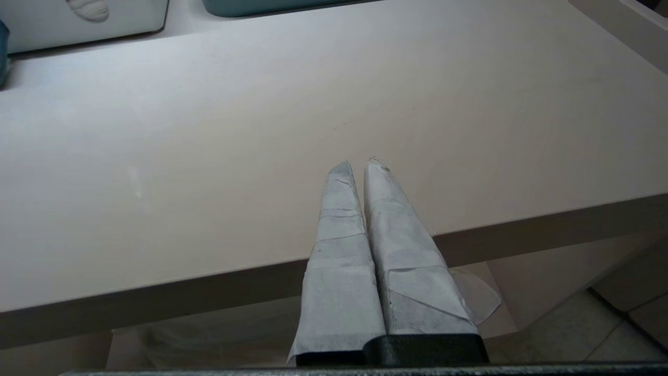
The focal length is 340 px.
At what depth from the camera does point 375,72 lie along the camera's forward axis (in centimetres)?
32.3

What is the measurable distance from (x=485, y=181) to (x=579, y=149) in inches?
3.29

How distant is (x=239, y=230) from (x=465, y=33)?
1.041 feet

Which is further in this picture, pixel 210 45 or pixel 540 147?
pixel 210 45

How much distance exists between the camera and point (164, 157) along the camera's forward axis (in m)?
0.263

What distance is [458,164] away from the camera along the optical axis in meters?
0.246

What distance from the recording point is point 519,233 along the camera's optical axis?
0.226m

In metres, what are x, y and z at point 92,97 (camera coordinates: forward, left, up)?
(0.318, 0.234, 0.088)

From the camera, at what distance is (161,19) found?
39.2 centimetres

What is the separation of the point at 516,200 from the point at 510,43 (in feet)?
0.693

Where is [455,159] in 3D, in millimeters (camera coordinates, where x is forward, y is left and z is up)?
(249, -89, 23)

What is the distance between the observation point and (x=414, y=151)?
0.256 metres

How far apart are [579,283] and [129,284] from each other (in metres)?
0.509

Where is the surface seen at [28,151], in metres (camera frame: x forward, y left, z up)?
(0.275, 0.255, 0.031)

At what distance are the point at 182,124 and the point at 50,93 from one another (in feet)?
0.514

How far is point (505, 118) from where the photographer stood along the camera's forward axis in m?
0.275

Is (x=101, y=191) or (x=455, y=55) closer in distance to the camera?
(x=101, y=191)

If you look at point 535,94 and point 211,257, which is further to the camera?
point 535,94

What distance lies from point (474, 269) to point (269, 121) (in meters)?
0.559

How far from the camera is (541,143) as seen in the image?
256 mm

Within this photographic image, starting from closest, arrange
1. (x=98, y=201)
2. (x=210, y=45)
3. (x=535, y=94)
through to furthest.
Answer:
(x=98, y=201) < (x=535, y=94) < (x=210, y=45)

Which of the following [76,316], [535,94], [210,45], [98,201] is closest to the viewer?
[76,316]

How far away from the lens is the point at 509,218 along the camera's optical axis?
214 mm
